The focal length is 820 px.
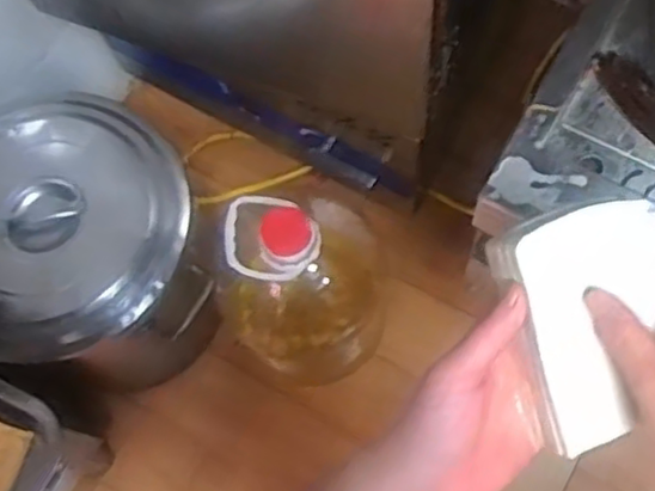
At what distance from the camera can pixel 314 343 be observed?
1329 mm

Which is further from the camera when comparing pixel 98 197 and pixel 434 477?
pixel 98 197

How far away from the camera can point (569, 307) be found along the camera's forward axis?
1.420 ft

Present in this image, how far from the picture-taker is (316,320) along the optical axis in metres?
1.304

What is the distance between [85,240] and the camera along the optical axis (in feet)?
4.324

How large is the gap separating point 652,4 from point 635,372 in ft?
2.213

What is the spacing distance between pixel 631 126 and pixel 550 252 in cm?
49.9

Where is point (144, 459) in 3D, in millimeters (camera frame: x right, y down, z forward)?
(-347, 405, 1599)

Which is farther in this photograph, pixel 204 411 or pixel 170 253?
pixel 204 411

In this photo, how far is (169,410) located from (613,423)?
127.5 centimetres

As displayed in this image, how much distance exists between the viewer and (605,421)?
434 millimetres

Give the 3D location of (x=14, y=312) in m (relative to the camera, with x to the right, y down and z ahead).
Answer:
(-0.478, 0.102, 1.293)

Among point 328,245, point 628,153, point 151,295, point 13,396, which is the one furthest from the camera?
point 328,245

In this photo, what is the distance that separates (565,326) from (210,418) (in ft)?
4.167

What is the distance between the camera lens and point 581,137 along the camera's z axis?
86.9 cm

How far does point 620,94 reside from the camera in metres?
0.875

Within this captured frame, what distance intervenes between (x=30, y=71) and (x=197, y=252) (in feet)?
1.456

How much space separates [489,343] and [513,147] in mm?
427

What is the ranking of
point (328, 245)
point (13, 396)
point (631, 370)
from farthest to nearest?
point (328, 245) → point (13, 396) → point (631, 370)

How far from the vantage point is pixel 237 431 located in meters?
1.621

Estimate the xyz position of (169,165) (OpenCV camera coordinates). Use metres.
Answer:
(-0.244, -0.125, 1.285)

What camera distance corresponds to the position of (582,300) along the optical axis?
0.434 meters
